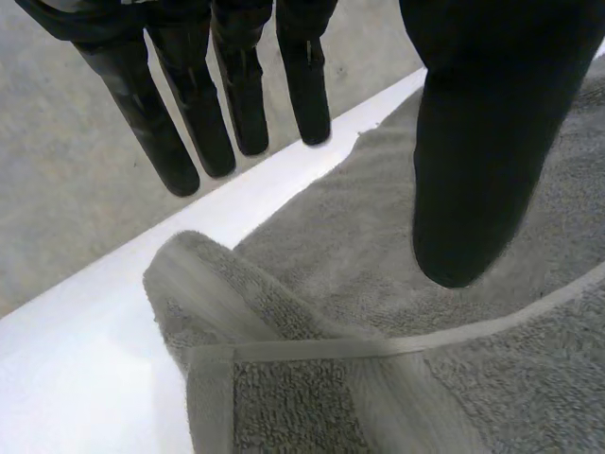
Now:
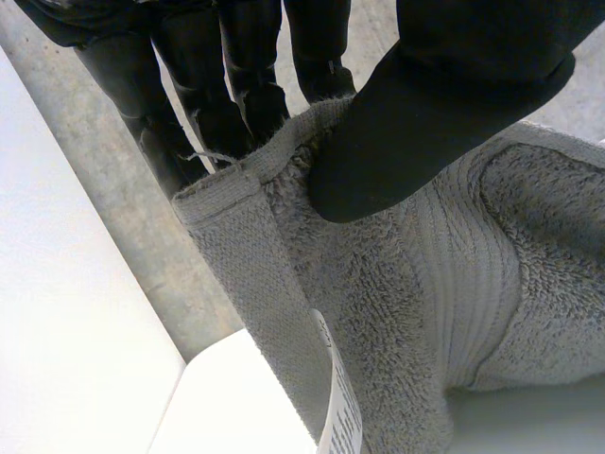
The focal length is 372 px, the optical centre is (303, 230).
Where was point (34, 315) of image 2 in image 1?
out of view
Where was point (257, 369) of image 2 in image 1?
[40, 349]
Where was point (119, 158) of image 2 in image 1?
out of view
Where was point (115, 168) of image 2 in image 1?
out of view
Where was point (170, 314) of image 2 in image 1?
out of view
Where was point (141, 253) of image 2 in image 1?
out of view
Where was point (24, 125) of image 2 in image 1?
out of view
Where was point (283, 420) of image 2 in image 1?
[60, 404]
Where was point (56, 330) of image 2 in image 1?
out of view
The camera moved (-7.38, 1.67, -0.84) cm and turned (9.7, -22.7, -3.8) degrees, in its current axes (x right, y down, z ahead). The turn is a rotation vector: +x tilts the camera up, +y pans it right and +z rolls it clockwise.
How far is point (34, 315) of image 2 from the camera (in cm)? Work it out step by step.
Match in image 1: out of view, so can't triangulate
Estimated depth ≈ 36.4 cm
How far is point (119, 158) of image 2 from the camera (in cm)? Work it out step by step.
Match in image 1: out of view, so can't triangulate
Estimated depth ≈ 60.8 cm
